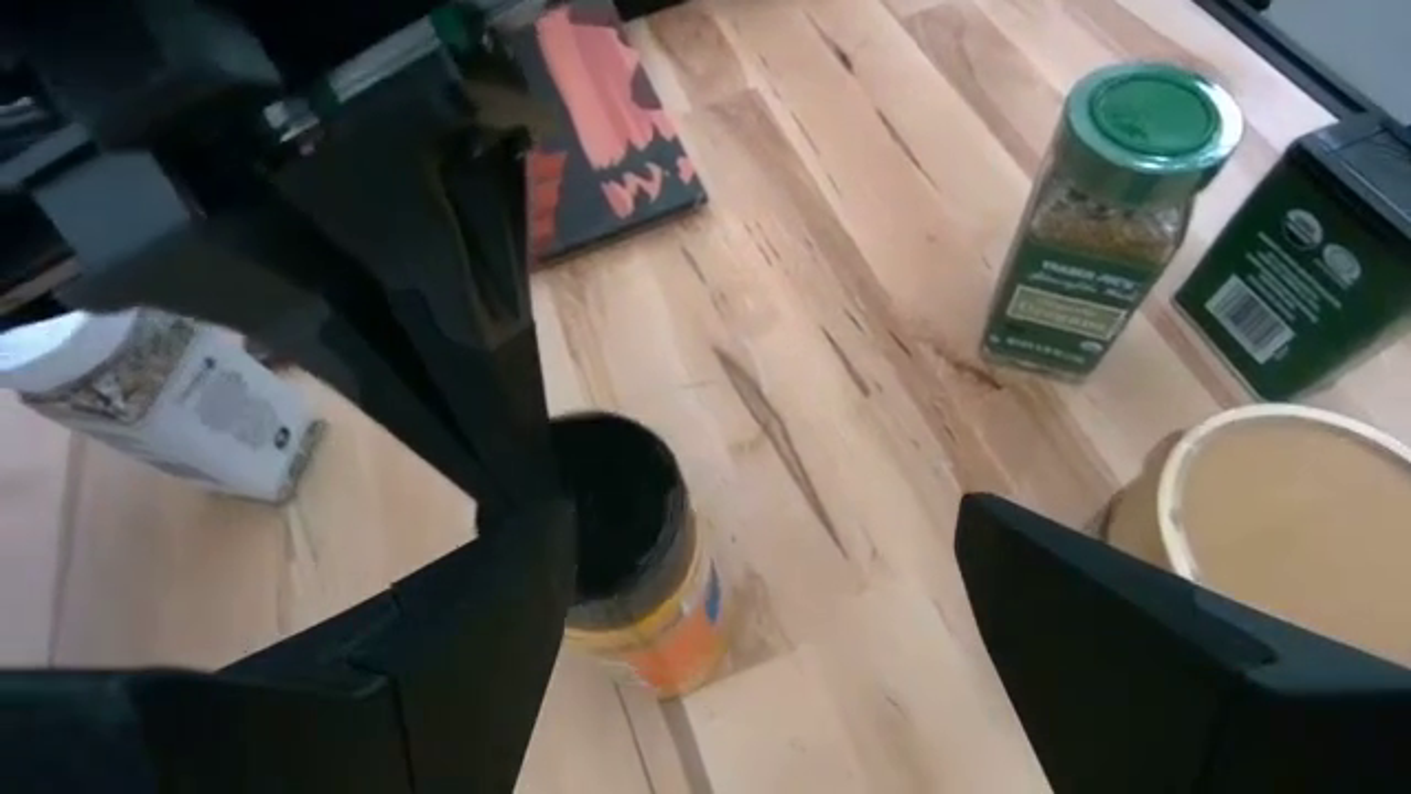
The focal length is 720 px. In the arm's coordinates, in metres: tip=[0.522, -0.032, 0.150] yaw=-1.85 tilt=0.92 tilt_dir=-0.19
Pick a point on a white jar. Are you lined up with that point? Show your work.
White jar: at (164, 398)
Going straight down, the gripper lands at: (799, 700)
Gap right in the picture: about -0.192 m
Gap up in the picture: about 0.079 m
Picture right, in the arm's axes = (cos(yaw), sin(yaw)) = (cos(-1.85), sin(-1.85)) = (-0.276, -0.961)
Picture up, in the arm's axes = (-sin(yaw), cos(yaw)) = (0.961, -0.276)
Move = gap right * picture right + gap up * picture up = -0.192 * (-0.276, -0.961) + 0.079 * (0.961, -0.276) = (0.129, 0.163) m
Target = tip + move = (0.522, -0.032) + (0.129, 0.163) = (0.651, 0.131) m
Length of the move = sqrt(0.129^2 + 0.163^2) = 0.208 m
Lined up (within 0.02 m)? 0.208 >= 0.02, so no
